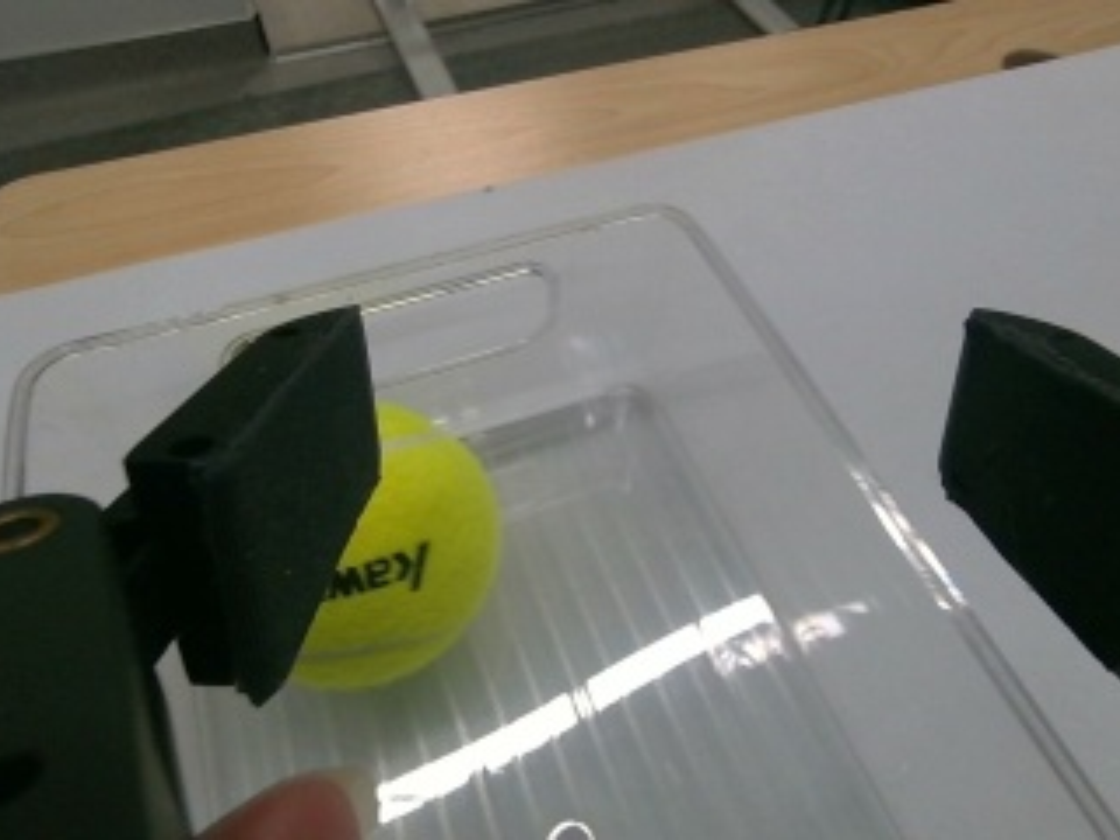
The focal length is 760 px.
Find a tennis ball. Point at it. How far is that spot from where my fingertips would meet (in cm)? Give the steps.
Where the fingertips would meet: at (646, 387), depth ~ 10.8 cm
Tennis ball: at (418, 561), depth ~ 15.5 cm
Forward = object depth - fingertip depth = 15.5 - 10.8 = 4.7 cm
Right of the fingertips ~ -4.4 cm
Down from the fingertips ~ 3.3 cm
Total distance = sqrt(forward**2 + right**2 + down**2) = sqrt(4.7**2 + (-4.4)**2 + 3.3**2) = 7.2 cm
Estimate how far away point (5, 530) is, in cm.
6.8
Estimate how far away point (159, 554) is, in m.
0.072
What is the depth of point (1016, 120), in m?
0.371
